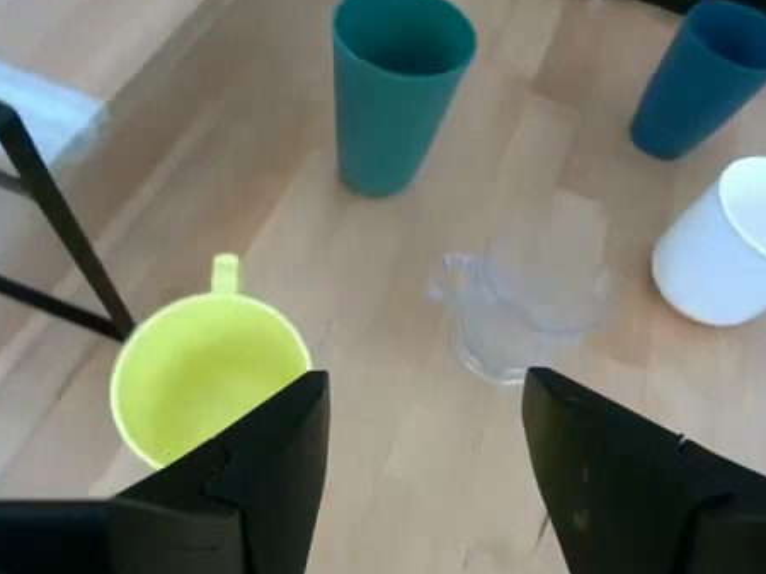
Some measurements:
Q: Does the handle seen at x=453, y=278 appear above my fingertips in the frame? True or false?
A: True.
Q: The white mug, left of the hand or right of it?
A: Right.
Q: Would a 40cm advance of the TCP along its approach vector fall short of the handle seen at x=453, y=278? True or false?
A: False.
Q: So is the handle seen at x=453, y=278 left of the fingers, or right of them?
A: Right.
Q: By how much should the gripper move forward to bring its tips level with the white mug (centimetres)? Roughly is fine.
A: ~28cm.
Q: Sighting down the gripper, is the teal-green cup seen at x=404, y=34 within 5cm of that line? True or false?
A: False.
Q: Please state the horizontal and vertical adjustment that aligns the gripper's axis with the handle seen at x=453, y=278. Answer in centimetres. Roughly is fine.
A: Right: 5cm and down: 6cm.
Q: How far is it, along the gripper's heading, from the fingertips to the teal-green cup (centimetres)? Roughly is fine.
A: ~30cm.
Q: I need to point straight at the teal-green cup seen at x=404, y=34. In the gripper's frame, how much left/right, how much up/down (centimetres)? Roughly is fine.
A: Right: 1cm and up: 10cm.
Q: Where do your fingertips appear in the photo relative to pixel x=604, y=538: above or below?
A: Above.
